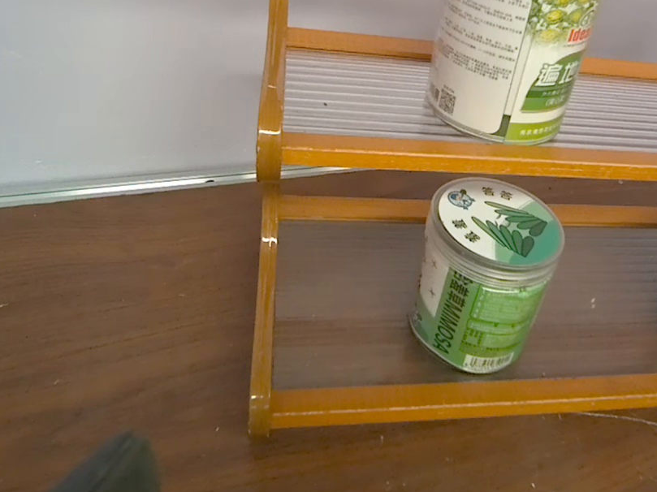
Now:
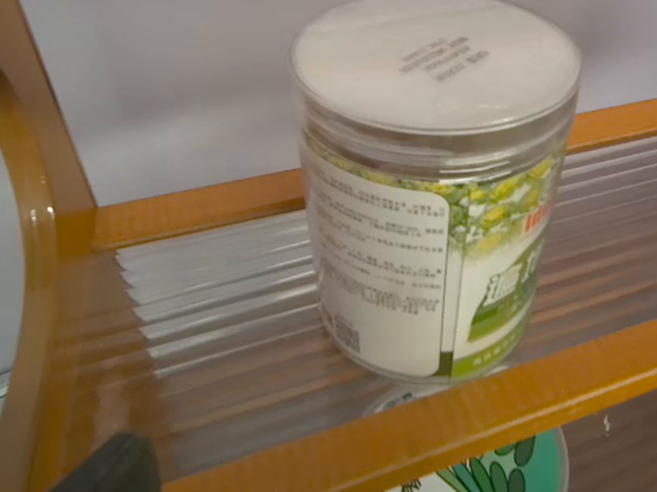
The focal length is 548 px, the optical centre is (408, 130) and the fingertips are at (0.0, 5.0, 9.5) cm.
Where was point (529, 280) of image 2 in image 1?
[567, 85]
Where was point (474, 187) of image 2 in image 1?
out of view
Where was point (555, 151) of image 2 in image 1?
out of view
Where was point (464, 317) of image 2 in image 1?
[523, 89]
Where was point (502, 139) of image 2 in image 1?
out of view
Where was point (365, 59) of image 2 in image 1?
out of view
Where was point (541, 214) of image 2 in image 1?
[582, 35]
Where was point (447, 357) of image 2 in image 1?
[506, 119]
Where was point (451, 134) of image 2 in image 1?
out of view
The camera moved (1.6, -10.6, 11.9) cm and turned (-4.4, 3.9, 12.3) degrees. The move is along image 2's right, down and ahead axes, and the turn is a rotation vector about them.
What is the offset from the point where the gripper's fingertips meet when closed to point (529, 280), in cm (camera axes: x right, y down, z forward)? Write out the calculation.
Match in image 1: (567, 85)
Lens distortion: small
Corrected for the turn = (567, 85) rotated by (4.4, -3.9, -12.3) degrees = (512, 15)
Disparity in y = 15 - 280 = -265 px
Pixels from centre = 15 - 130 = -115 px
Depth = (focal length * move down - pixels from centre * move ahead) / disparity = (548 * (-10.6) - (-115) * 11.9) / (-265) = (-5808.8 - (-1368.5)) / (-265) = -4440.3 / (-265) = 16.8 cm
Right of the camera: about 3.7 cm
Down from the camera: about 4.3 cm
From the fingertips = (right, down, depth) - fingertips = (3.7, 4.3, 16.8) - (0.0, 5.0, 9.5) = (3.7, -0.7, 7.3) cm
Is that point where the fingertips would close? no
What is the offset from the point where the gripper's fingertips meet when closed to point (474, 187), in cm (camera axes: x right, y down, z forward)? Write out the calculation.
Match in image 1: out of view, so can't triangulate
Depth by eye: about 14.1 cm
Right of the camera = (x - centre x) * depth / focal length = (474 - 408) * 14.1 / 548 = 1.7 cm
Down from the camera = (y - centre y) * depth / focal length = (187 - 130) * 14.1 / 548 = 1.5 cm
From the fingertips = (right, down, depth) - fingertips = (1.7, 1.5, 14.1) - (0.0, 5.0, 9.5) = (1.7, -3.5, 4.6) cm
Is that point where the fingertips would close? no
